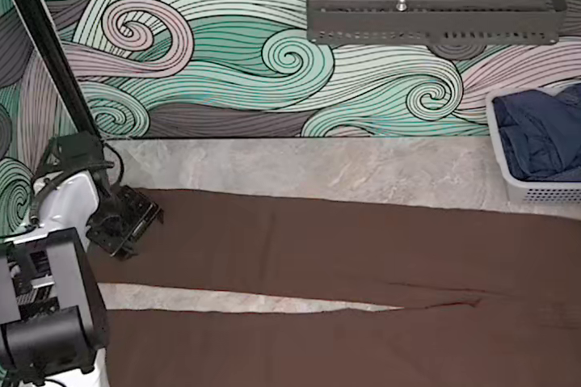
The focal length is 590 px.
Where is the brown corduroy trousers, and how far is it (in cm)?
(537, 348), 92.8 cm
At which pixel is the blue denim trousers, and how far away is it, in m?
(570, 132), 1.148 m
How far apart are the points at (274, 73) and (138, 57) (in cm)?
26.2
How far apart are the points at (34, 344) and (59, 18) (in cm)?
72.2
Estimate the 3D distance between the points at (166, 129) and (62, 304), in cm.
76.9
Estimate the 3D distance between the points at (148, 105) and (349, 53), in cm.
43.8
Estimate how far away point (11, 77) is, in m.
0.998
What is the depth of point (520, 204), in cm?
111.3
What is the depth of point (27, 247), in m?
0.579
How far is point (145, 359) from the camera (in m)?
0.923
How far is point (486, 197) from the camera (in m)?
1.158
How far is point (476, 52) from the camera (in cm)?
114.5
